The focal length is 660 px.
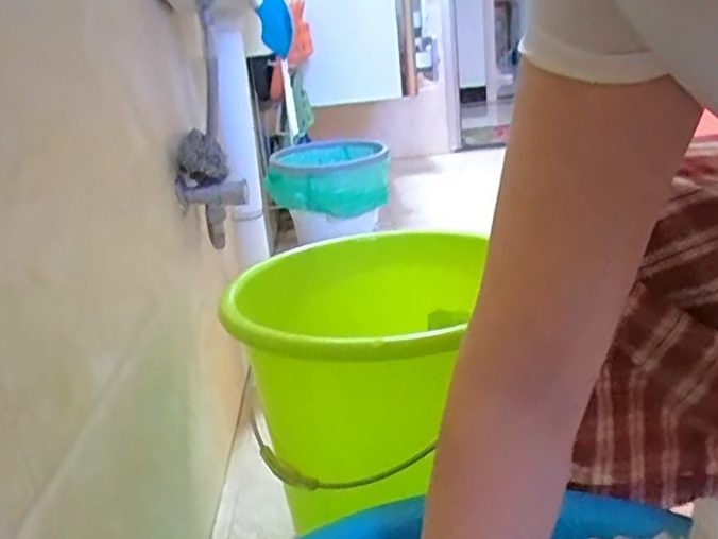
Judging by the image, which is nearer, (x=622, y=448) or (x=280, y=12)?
(x=622, y=448)

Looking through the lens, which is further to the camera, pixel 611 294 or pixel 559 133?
pixel 611 294

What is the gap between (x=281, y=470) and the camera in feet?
1.972

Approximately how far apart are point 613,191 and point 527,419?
12.9cm

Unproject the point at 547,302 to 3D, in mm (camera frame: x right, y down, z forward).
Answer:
(95, 17, 331)

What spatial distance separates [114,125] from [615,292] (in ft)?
2.078

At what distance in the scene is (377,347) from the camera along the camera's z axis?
19.48 inches

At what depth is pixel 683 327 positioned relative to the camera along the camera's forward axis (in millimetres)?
410

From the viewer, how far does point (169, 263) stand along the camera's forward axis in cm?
76.9

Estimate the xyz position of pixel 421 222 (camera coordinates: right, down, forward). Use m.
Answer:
(0.217, -0.165, 2.295)

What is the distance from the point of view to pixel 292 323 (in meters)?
0.675

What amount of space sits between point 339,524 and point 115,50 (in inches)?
20.08

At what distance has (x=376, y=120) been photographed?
2.353 m

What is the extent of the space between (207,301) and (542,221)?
642 mm

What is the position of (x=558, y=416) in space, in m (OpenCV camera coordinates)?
(0.107, 0.079, 0.353)

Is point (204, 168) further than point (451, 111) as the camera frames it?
No

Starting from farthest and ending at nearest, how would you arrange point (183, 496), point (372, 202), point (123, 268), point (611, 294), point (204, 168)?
point (372, 202) → point (204, 168) → point (183, 496) → point (123, 268) → point (611, 294)

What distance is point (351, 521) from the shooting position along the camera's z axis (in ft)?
1.630

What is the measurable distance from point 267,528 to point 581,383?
513mm

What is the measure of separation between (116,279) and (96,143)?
0.245m

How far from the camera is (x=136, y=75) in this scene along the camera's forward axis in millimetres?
778

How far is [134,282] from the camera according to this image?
0.640 meters

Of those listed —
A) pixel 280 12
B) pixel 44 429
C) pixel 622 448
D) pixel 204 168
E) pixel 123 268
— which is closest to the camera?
pixel 44 429
